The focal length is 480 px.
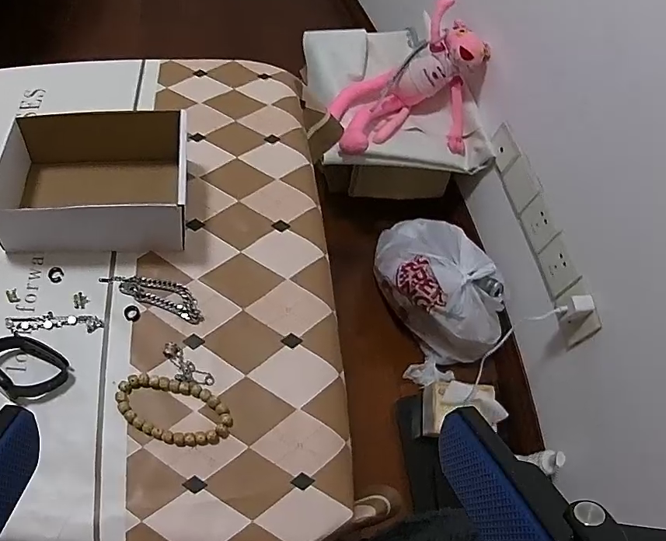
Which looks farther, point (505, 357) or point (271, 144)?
point (505, 357)

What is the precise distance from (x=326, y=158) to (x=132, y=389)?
637 mm

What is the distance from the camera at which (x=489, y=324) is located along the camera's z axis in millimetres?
883

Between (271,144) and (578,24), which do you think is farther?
(578,24)

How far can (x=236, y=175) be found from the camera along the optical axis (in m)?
0.488

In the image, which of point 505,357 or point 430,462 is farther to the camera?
point 505,357

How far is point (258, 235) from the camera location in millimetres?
457

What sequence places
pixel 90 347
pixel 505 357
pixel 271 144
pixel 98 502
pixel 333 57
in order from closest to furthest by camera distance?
pixel 98 502 < pixel 90 347 < pixel 271 144 < pixel 505 357 < pixel 333 57

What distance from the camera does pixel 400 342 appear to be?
3.068 feet

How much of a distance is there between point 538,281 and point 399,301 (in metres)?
0.272

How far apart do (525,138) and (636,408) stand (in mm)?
514

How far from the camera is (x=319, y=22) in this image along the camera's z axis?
4.953ft

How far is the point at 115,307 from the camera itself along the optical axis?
15.09 inches

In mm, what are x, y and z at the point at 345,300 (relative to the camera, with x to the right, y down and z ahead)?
(25, 59, 960)

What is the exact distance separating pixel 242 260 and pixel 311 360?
0.112 meters

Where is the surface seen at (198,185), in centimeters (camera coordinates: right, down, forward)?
(-13.6, -8.8, 47.1)

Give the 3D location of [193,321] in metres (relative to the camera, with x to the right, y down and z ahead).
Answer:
(-0.118, 0.044, 0.395)

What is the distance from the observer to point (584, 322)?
0.733 metres

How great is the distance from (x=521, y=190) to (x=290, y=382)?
0.674 meters

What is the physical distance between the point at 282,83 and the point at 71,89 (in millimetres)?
272

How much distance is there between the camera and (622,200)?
0.637 meters

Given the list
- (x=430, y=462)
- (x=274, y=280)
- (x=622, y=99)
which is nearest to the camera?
(x=274, y=280)

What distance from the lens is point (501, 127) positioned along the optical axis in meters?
0.903
